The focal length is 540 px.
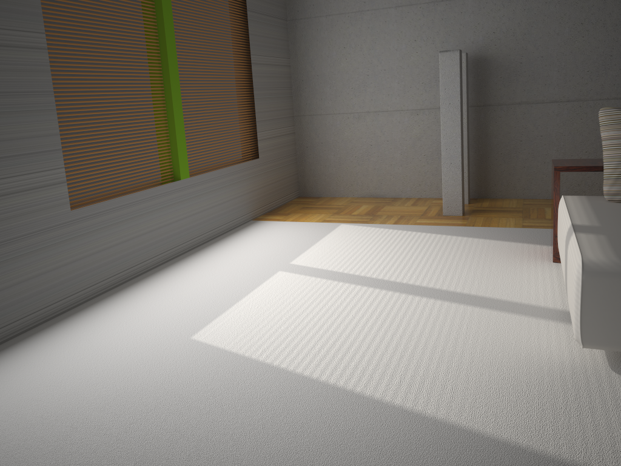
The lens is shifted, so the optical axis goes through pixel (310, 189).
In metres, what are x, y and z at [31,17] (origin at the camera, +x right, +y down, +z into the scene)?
(-1.74, -1.08, 3.36)

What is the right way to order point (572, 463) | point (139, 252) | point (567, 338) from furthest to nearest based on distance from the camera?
1. point (139, 252)
2. point (567, 338)
3. point (572, 463)

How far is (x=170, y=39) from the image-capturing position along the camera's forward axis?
4.65 m

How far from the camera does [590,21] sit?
5655 mm

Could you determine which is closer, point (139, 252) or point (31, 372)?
point (31, 372)

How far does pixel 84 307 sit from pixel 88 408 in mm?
1379

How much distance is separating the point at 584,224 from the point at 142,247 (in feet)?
10.5

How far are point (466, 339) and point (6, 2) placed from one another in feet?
10.7

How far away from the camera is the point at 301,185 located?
23.8ft

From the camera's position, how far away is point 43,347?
3088 millimetres

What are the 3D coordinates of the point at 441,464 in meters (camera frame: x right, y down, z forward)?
(0.47, 0.98, 1.91)

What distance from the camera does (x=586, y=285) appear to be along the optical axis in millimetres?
2409

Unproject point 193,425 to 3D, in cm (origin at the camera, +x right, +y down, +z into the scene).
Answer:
(-49, 98, 224)

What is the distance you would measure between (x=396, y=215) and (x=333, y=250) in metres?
1.39

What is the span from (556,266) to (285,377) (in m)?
2.32

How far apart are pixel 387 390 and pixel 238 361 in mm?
805

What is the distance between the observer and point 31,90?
3.36 m

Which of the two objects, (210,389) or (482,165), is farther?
(482,165)

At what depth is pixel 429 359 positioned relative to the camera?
2.66m

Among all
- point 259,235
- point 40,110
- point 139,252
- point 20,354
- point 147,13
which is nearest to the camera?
point 20,354

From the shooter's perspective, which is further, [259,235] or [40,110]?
[259,235]

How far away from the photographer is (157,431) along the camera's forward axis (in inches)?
87.2

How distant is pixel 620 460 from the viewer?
1868 millimetres
